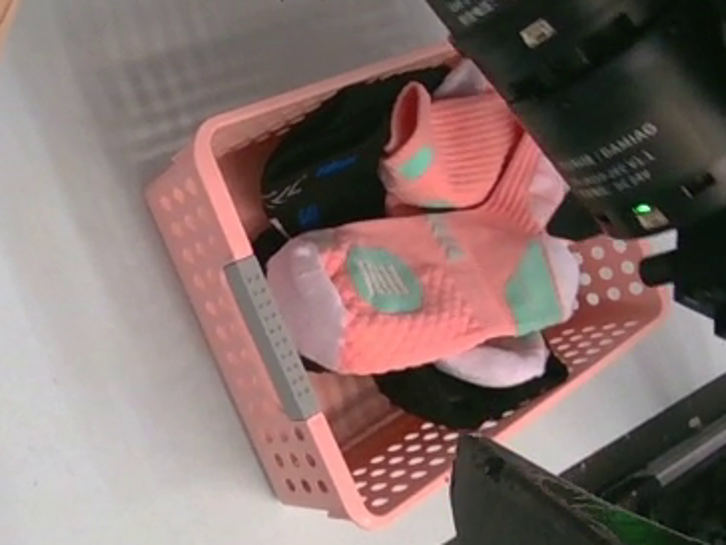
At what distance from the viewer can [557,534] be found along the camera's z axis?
108 mm

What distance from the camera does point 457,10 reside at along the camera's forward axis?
0.225 m

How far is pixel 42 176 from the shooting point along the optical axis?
424 millimetres

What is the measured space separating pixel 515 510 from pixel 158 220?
362 mm

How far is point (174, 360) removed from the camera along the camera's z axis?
1.474ft

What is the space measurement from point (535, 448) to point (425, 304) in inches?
7.48

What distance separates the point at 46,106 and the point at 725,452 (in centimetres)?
58.7

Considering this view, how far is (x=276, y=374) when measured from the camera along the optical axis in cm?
39.6

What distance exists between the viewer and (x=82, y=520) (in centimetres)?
39.8

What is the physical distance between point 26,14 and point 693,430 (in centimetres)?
59.2

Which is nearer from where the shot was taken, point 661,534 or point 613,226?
point 661,534

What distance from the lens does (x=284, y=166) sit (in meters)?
0.461

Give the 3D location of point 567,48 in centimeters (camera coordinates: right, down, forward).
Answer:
(4.7, -5.2, 22.0)

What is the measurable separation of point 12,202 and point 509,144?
28.3 centimetres

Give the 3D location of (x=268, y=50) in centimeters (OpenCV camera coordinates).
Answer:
(-6.0, -13.4, 53.4)

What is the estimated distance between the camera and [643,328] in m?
0.568

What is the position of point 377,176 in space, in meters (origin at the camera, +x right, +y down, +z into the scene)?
(0.006, -0.055, 0.519)

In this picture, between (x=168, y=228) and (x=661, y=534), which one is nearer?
(x=661, y=534)

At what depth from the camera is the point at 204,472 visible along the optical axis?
445mm

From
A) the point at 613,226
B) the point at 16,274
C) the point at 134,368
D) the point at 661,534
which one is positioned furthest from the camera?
the point at 134,368

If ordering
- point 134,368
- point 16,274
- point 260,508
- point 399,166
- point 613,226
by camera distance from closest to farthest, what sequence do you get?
point 613,226 → point 16,274 → point 134,368 → point 260,508 → point 399,166

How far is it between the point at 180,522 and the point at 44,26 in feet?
0.888
